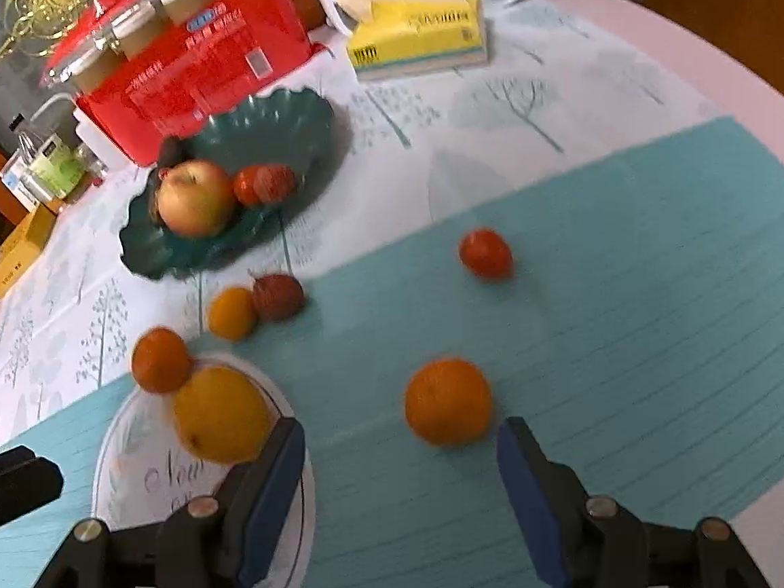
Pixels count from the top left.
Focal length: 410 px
<question>If a gradient fades the image to black at its top edge, which of the orange @ (449,396) or the cherry tomato @ (483,250) would be dimmed more?</question>
<answer>the cherry tomato</answer>
<question>If a camera held a short fixed distance away must tile images to capture a whole object, which of the cherry tomato @ (483,250) or the yellow tissue pack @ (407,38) would need more tiles?</question>
<answer>the yellow tissue pack</answer>
<question>Along a one-metre shelf, which could you line up fewer of, end to end: the cherry tomato @ (483,250) or the yellow tissue pack?</question>
<answer>the yellow tissue pack</answer>
<question>Of the yellow tissue pack and the orange @ (449,396), is the orange @ (449,396) the one that isn't nearer the camera?</question>
<answer>no</answer>
